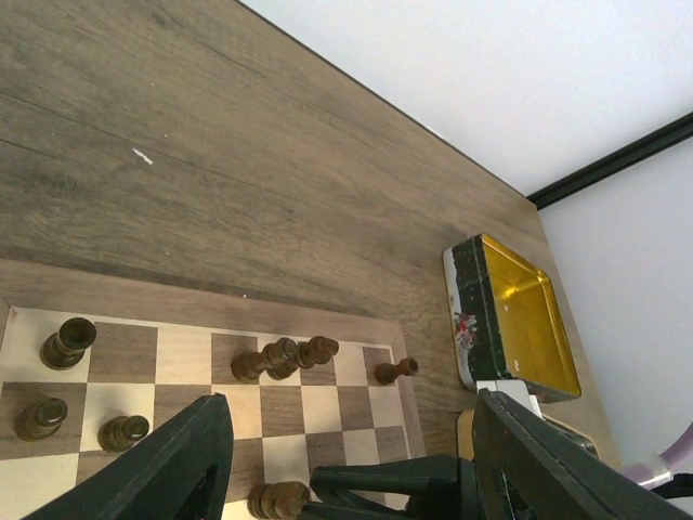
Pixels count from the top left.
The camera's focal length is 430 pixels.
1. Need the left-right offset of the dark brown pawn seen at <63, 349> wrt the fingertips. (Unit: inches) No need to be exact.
Best guess: 5 in to the left.
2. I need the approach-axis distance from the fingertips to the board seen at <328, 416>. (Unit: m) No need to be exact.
0.14 m ahead.
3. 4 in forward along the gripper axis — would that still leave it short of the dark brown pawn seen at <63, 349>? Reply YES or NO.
NO
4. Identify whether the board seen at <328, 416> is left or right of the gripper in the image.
Left, I think.
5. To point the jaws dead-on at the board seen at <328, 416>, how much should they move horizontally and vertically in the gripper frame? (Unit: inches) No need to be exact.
Shift 1 in to the left and 5 in down.
